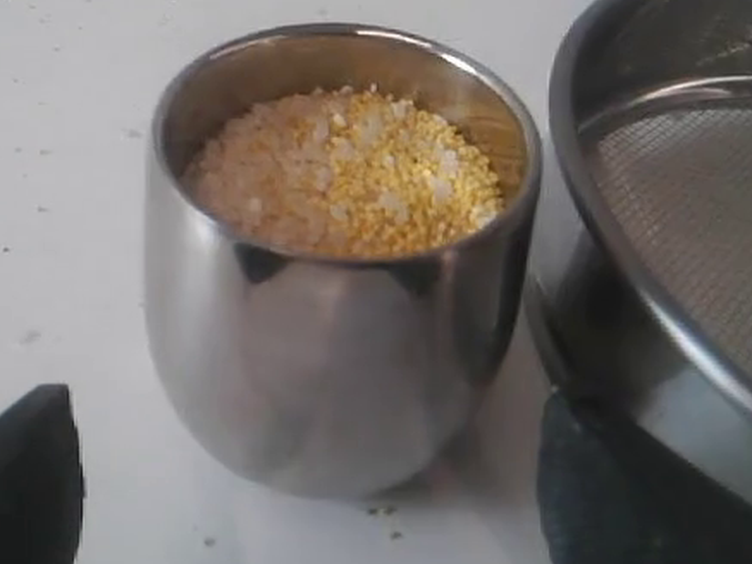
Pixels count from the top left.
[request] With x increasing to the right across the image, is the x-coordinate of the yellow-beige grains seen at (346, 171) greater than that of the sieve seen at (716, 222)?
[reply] no
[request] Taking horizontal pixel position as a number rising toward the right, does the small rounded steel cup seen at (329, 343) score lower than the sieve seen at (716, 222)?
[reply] yes
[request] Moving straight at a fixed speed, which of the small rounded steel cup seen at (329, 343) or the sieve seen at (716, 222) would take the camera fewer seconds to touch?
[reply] the small rounded steel cup
